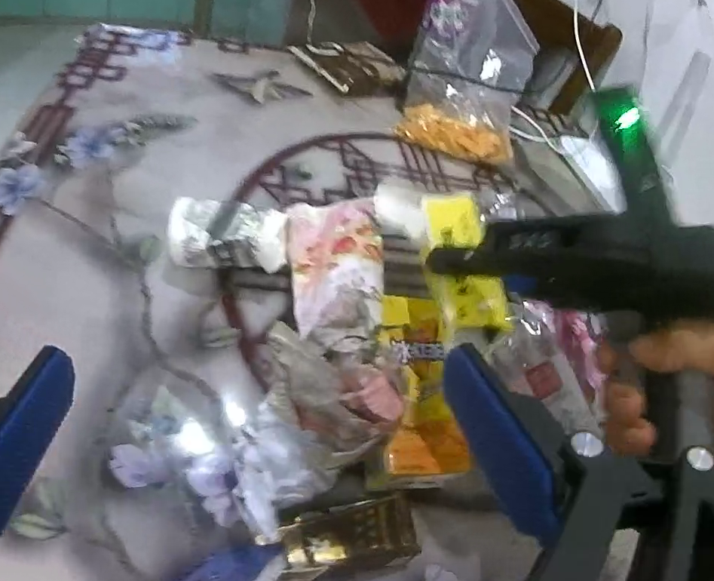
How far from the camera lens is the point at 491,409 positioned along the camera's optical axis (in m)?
0.104

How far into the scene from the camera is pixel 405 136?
1.815 feet

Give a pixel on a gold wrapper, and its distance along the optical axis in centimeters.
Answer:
[354,530], 24.9 centimeters

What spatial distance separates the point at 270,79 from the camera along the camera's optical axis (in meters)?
0.565

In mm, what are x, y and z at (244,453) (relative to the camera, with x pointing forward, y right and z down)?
(238, -57, 91)

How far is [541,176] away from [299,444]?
1.769ft

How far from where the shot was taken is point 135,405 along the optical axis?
0.864ft

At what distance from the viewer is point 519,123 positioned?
0.716 m

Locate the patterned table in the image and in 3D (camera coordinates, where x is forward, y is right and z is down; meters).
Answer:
[83,289], at (0.297, -0.197, 0.004)

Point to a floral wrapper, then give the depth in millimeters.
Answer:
[335, 266], 323 millimeters

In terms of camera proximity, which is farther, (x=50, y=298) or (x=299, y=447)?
(x=50, y=298)

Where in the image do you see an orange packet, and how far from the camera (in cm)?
[422, 425], 27.9 cm

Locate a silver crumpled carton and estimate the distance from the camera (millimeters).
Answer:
(222, 236), 318 millimeters

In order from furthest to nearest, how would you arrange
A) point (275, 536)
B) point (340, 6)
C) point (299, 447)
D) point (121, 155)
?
point (340, 6) → point (121, 155) → point (299, 447) → point (275, 536)

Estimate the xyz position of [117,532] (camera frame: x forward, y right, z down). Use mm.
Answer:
(213, -125, 144)

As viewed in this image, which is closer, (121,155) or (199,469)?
(199,469)

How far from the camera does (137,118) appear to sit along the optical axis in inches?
17.10

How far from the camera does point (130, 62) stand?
1.643 ft

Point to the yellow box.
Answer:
(460,236)

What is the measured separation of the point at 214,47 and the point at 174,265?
419 millimetres

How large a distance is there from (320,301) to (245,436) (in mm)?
102

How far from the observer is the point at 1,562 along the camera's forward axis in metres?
0.171

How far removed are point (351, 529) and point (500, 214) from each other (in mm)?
345
